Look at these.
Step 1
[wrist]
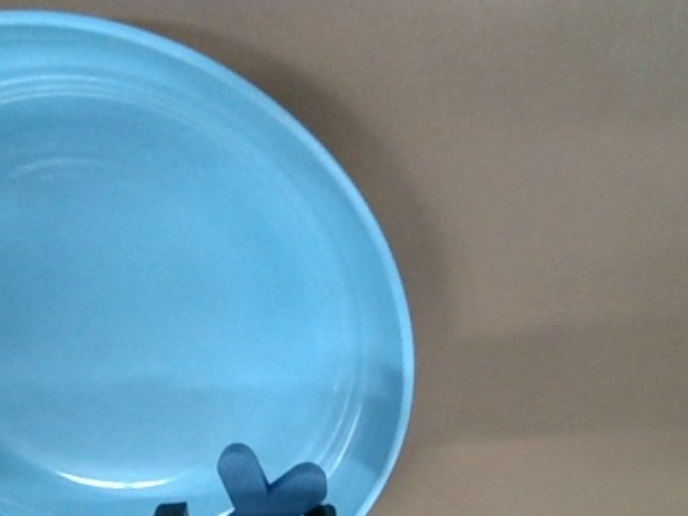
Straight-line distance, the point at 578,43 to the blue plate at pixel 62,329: 17.2 cm.
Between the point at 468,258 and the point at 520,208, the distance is 2.1 cm.
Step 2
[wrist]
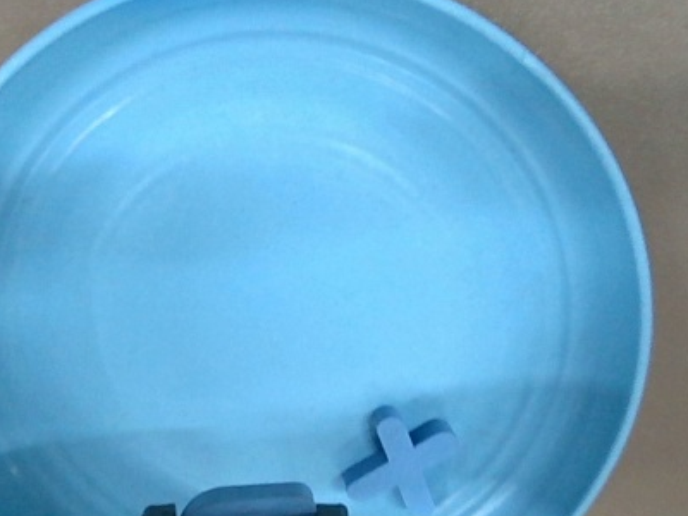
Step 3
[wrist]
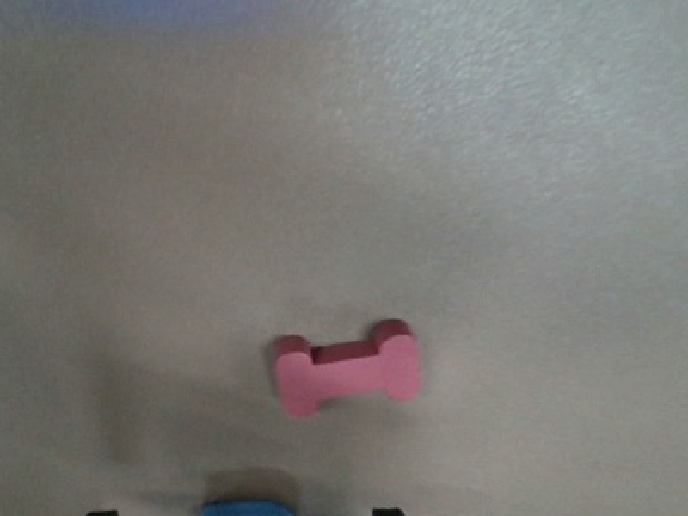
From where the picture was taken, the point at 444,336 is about 15.5 cm away.
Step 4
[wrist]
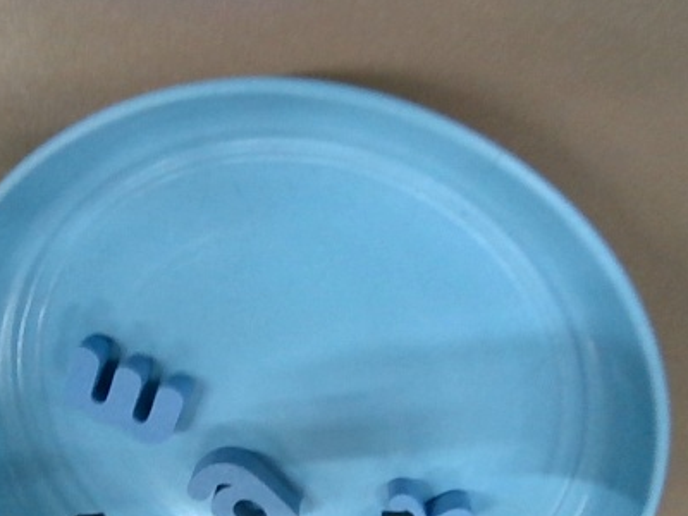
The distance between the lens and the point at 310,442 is 19.7 cm.
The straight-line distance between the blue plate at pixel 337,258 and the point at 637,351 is 7.5 cm.
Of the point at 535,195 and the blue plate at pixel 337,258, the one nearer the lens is the point at 535,195.
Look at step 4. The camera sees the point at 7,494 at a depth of 19.5 cm.
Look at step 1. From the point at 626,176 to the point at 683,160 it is 1.5 cm.
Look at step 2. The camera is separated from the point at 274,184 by 18.4 cm.
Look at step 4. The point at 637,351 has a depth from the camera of 16.1 cm.
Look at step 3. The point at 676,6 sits 13.8 cm from the camera.
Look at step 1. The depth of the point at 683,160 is 19.5 cm.
